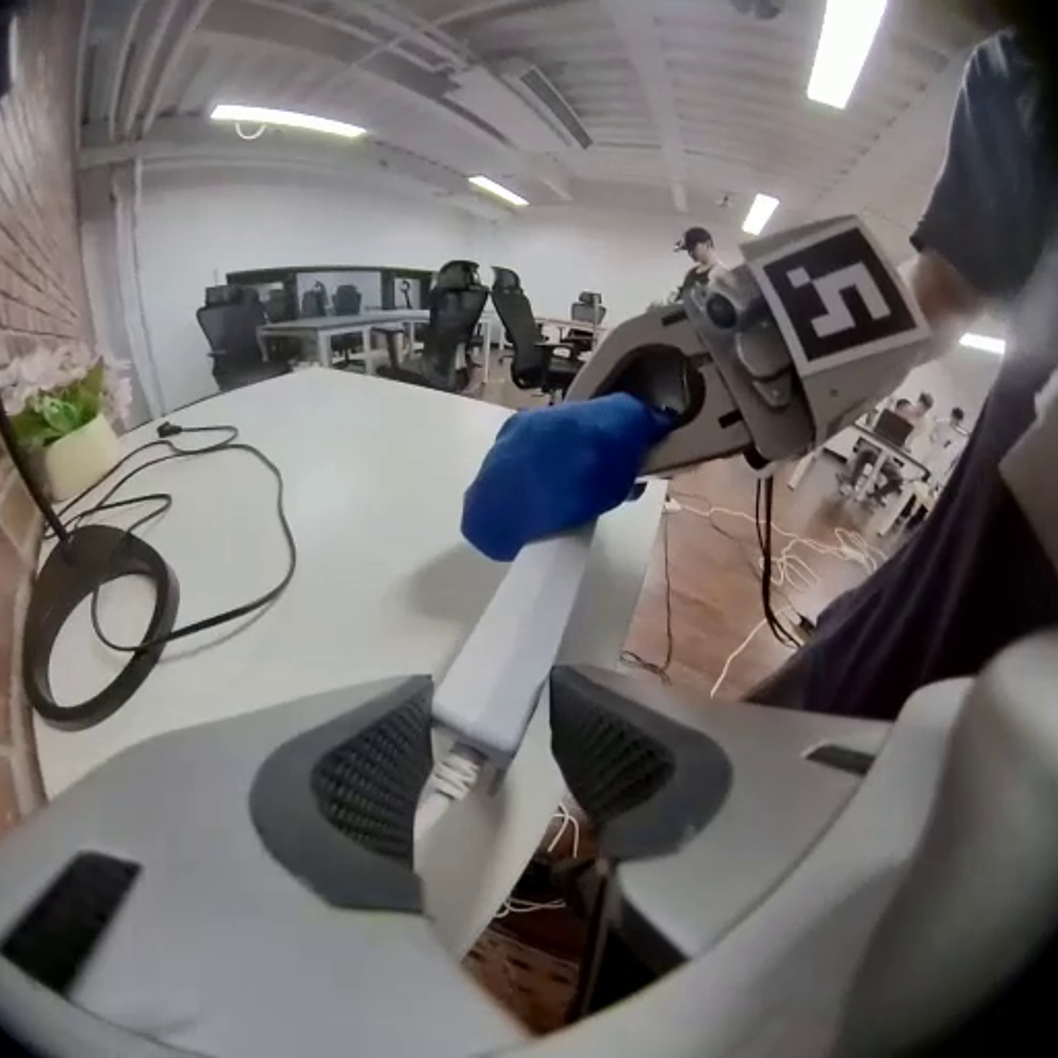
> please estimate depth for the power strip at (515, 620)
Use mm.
Approximately 111 mm.
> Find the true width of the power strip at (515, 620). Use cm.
Approximately 3.0 cm.
